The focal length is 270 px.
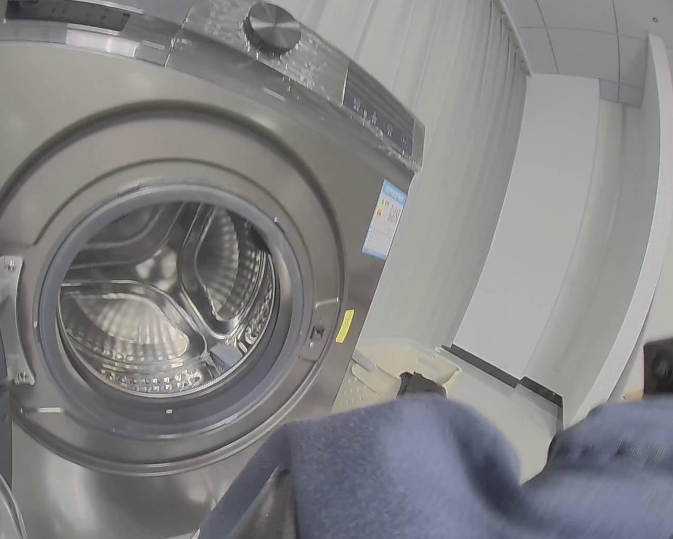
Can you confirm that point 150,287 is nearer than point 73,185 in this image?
No

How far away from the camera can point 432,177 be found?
1444 millimetres

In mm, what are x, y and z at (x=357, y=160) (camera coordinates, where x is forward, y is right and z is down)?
(353, 29, -143)

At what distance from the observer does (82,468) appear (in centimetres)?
18.7

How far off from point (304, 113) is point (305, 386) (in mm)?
388

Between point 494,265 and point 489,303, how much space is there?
345 millimetres

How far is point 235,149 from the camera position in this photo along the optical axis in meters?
0.259

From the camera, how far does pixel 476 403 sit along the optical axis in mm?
1436

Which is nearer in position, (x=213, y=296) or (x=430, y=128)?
(x=213, y=296)

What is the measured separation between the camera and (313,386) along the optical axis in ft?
1.397

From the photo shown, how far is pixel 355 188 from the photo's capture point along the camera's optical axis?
36.6 centimetres

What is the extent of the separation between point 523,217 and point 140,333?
273.5cm

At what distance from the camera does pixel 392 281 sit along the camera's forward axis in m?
1.466

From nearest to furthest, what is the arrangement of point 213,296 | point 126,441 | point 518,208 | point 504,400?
point 126,441
point 213,296
point 504,400
point 518,208

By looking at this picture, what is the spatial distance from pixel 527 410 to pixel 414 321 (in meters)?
1.071

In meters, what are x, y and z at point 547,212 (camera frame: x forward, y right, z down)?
(2.036, 1.805, -0.550)

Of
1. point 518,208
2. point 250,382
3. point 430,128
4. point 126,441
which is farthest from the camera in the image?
point 518,208

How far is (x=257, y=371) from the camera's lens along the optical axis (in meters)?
0.381

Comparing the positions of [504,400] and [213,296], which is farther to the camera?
[504,400]

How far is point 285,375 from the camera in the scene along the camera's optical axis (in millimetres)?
386

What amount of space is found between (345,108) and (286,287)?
23.5cm

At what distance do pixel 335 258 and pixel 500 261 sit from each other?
92.84 inches

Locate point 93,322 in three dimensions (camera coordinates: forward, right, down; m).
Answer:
(0.401, -0.477, 0.084)
